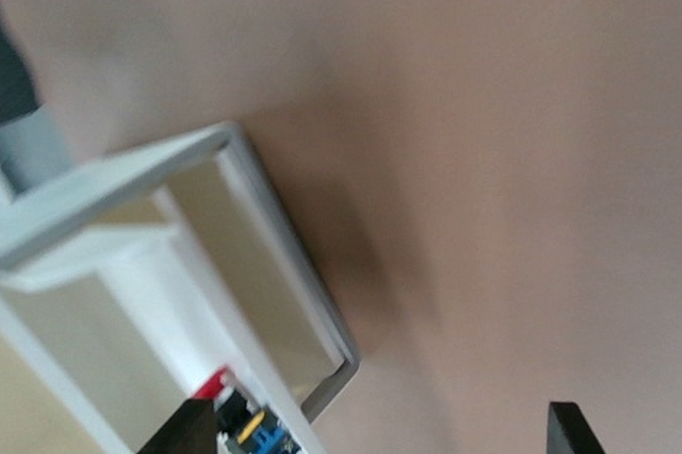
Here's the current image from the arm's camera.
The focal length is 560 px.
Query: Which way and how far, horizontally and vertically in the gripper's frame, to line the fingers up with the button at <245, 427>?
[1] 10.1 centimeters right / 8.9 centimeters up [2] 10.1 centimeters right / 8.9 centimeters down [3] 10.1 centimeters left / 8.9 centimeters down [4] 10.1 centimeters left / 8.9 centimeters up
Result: [3]
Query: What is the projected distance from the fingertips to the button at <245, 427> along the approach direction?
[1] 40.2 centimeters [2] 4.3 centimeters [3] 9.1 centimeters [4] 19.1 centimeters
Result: [4]
